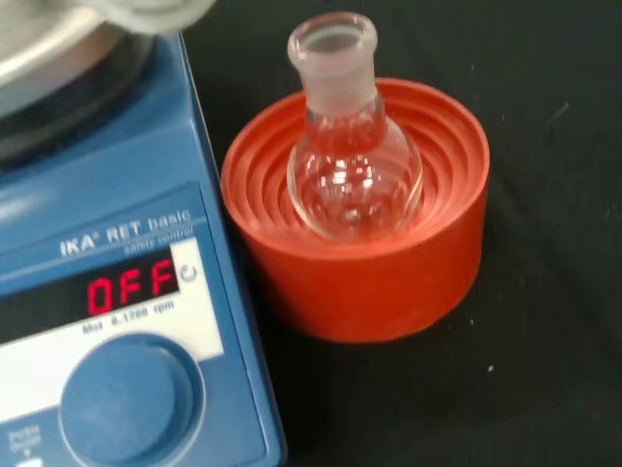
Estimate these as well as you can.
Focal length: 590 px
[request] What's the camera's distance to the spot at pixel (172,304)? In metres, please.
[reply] It's about 0.180 metres away.
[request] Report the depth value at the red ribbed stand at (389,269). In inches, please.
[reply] Roughly 7.2 inches from the viewpoint.
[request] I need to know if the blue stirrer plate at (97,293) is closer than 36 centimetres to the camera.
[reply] yep
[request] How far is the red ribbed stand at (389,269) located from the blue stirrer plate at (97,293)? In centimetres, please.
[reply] Roughly 9.0 centimetres.
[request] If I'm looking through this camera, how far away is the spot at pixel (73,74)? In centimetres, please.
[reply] It's roughly 20.9 centimetres from the lens.
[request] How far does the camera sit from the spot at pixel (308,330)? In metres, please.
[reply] Close to 0.217 metres.
